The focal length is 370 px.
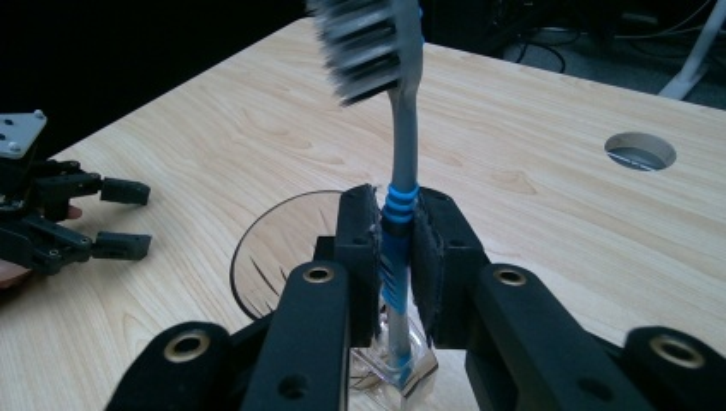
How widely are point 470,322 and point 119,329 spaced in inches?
11.70

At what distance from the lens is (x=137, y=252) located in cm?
31.2

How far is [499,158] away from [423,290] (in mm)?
273

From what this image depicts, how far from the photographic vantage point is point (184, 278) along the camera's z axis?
30.3cm

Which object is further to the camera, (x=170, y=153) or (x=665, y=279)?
(x=170, y=153)

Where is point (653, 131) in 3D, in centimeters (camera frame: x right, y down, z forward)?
(25.4, -6.5, 32.2)

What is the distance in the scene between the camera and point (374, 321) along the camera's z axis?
81 millimetres

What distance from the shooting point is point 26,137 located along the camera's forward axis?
262mm

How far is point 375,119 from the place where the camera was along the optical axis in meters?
0.405

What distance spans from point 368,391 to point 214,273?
158 mm

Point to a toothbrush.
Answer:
(394, 172)

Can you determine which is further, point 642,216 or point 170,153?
point 170,153

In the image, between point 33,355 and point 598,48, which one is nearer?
point 33,355

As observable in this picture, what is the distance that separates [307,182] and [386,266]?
261 millimetres

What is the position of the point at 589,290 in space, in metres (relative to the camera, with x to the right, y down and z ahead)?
(0.146, 0.055, 0.238)

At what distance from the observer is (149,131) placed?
47.5 centimetres

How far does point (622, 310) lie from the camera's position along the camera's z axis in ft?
0.741

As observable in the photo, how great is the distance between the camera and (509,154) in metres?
0.332
